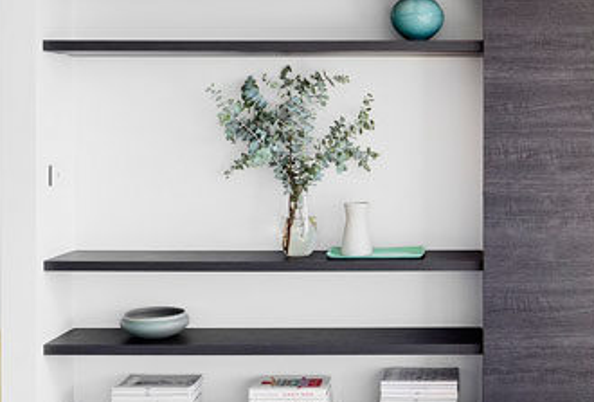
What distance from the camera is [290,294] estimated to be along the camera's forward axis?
12.5 ft

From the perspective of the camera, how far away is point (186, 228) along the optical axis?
3828 mm

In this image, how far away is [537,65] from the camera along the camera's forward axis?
3424mm

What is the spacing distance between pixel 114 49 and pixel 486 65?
47.3 inches

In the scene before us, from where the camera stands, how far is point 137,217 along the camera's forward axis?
3.84 metres

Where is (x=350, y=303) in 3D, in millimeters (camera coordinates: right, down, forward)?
(183, 351, 3801)

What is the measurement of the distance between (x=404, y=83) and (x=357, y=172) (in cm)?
34

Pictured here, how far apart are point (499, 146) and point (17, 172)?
60.3 inches

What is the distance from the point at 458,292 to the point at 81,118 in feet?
4.70

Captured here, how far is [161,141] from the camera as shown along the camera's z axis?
12.5 ft

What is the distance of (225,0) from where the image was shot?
374 centimetres

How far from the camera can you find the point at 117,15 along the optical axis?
3.78 metres

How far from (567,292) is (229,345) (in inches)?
42.8

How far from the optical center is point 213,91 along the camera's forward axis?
12.4 feet

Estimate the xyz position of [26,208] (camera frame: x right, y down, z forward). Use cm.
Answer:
(-86, 2, 350)

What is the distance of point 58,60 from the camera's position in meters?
3.66

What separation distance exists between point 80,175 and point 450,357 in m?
1.43

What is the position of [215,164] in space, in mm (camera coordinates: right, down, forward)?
(-283, -126, 3799)
